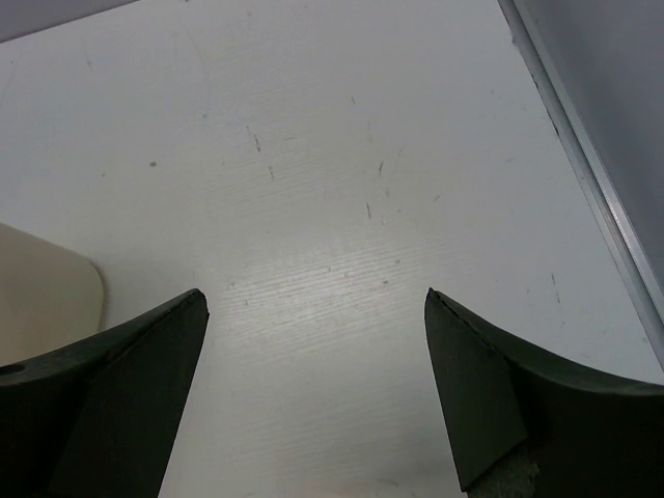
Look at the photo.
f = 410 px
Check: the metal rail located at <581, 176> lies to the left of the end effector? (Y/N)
N.
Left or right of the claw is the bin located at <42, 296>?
Left.
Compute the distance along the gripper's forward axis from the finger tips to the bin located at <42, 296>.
87 mm.
